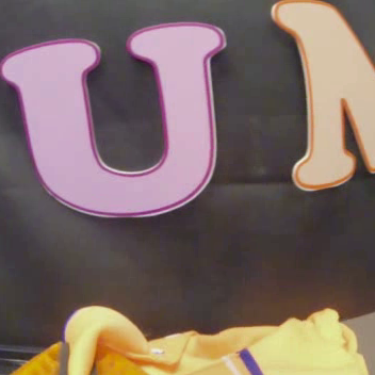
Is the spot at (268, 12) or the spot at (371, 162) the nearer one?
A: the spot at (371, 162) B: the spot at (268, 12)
B
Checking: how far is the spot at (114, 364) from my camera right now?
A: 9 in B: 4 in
B
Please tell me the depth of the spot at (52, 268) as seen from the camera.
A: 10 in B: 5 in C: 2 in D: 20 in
D
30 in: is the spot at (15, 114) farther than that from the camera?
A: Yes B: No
B
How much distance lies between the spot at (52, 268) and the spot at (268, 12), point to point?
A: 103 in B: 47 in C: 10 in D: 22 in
D
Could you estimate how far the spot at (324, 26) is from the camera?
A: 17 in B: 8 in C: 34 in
A
